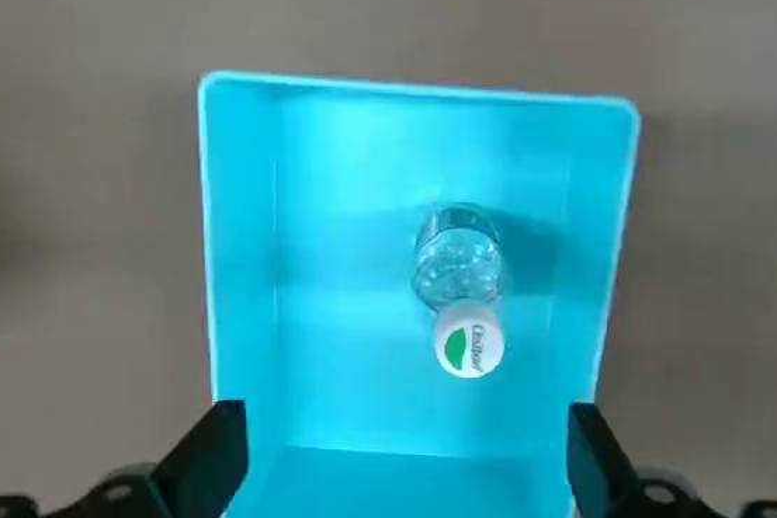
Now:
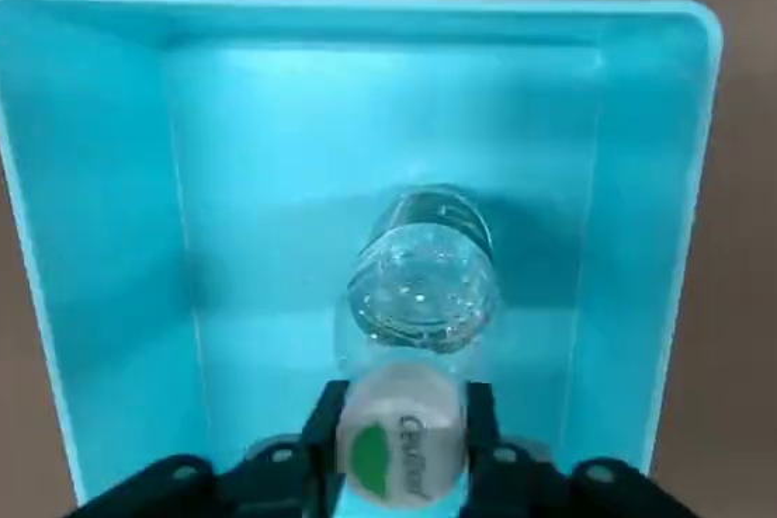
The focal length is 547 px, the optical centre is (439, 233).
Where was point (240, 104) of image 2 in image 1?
[323, 141]
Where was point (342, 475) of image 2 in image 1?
on the gripper
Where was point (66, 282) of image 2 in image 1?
[223, 253]
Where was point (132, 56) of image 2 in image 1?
[261, 108]
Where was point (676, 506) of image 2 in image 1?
on the gripper
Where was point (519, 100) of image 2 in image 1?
[515, 145]
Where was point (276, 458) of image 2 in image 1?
on the gripper
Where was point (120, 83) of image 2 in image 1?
[253, 126]
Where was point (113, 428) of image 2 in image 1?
[234, 358]
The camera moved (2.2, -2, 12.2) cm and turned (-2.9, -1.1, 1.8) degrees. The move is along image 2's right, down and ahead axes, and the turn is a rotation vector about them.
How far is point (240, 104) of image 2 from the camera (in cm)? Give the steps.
Same point in image 1: (323, 141)
Lens distortion: small
Without the rotation = (323, 141) rotated by (2.9, 1.1, -1.8) degrees = (330, 116)
Parallax in x = 330 - 240 = 90 px
Pixels from centre = 330 - 439 = -109 px
Depth = (focal length * move right - pixels from centre * move ahead) / parallax = (547 * 2.2 - (-109) * 12.2) / 90 = (1203.4 - (-1329.8)) / 90 = 2533.2 / 90 = 28.1 cm
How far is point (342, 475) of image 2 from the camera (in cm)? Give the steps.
Same point in image 1: it moves with the camera, so can't triangulate
Estimated depth: about 12.9 cm
